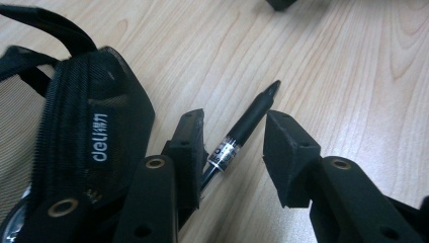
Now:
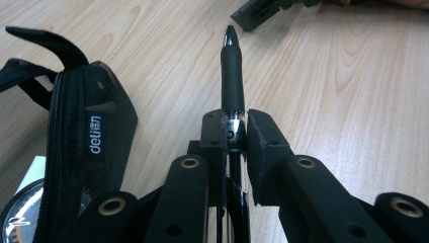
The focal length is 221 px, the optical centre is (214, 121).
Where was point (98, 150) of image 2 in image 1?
[104, 157]
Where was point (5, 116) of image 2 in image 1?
[18, 111]
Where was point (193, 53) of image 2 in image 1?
[217, 37]
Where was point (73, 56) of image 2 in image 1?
[79, 41]
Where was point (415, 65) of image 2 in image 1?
out of view
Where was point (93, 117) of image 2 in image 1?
[98, 116]
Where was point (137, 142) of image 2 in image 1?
[154, 140]
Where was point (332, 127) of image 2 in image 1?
[388, 123]
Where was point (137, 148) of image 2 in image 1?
[154, 147]
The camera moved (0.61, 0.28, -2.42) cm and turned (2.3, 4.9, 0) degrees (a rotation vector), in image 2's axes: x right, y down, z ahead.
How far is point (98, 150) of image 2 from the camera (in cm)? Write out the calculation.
Same point in image 1: (104, 157)
Lens distortion: small
Corrected for the turn = (104, 157) rotated by (-2.3, -4.9, 0) degrees = (78, 168)
Parallax in x = 78 - 98 = -20 px
Pixels from centre = 78 - 214 = -136 px
Depth = (focal length * move right - pixels from centre * move ahead) / parallax = (221 * 0.61 - (-136) * (-2.42)) / (-20) = (134.81 - 329.12) / (-20) = -194.31 / (-20) = 9.7 cm
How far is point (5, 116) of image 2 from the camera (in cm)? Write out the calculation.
Same point in image 1: (18, 111)
Lens distortion: small
Corrected for the turn = (18, 111) rotated by (-2.3, -4.9, 0) degrees = (-18, 119)
Parallax in x = -18 - 5 = -23 px
Pixels from centre = -18 - 214 = -232 px
Depth = (focal length * move right - pixels from centre * move ahead) / parallax = (221 * 0.61 - (-232) * (-2.42)) / (-23) = (134.81 - 561.44) / (-23) = -426.63 / (-23) = 18.5 cm
